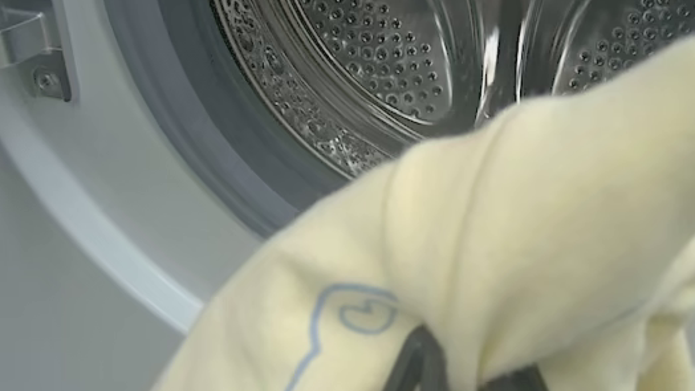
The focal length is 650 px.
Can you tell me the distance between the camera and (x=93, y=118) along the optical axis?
14.05 inches

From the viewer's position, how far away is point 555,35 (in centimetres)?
63.0

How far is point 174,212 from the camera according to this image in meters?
0.37

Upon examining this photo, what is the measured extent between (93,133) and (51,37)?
1.95 inches

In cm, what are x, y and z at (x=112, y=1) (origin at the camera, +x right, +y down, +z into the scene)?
(-10.4, -8.7, 32.4)

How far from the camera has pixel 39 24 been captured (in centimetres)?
33.2

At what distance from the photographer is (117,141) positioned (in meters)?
0.36

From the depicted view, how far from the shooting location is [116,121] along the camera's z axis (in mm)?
354

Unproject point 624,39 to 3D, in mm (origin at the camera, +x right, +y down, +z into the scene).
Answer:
(272, -156, 619)

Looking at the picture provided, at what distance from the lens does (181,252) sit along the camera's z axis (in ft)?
1.25

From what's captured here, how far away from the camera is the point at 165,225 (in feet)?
1.23

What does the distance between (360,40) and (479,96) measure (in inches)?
5.09

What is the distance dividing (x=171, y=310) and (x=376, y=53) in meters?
0.37
